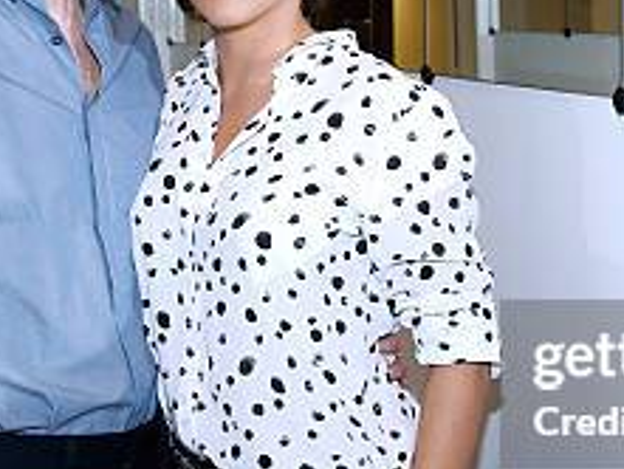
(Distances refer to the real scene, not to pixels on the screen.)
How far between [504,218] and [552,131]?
0.26 m

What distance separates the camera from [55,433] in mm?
1853

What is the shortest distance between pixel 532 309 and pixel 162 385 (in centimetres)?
67

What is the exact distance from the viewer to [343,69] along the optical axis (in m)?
1.84

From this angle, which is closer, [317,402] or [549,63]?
[317,402]

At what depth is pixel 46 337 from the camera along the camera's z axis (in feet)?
5.98

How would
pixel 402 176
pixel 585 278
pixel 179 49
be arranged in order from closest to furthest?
1. pixel 402 176
2. pixel 585 278
3. pixel 179 49

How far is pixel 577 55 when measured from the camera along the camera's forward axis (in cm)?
210

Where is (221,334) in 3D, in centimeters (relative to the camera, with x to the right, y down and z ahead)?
(-10, 11, 179)

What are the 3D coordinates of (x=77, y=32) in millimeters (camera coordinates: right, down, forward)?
(-297, -257, 1988)

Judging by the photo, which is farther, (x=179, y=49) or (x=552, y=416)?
(x=179, y=49)

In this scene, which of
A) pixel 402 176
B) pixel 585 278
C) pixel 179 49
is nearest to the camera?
pixel 402 176

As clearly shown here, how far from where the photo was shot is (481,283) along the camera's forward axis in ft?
5.95

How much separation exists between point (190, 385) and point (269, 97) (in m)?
0.36

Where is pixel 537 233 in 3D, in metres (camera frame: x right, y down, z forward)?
(0.34, 0.00, 2.34)

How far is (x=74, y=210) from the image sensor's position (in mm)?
1849

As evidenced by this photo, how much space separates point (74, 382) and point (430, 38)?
1.24 metres

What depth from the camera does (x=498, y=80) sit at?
8.26 feet

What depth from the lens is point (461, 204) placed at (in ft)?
5.87

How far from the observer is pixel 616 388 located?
6.38ft

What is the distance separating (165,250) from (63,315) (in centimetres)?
14

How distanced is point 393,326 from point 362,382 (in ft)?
0.25

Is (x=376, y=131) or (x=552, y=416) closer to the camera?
(x=376, y=131)
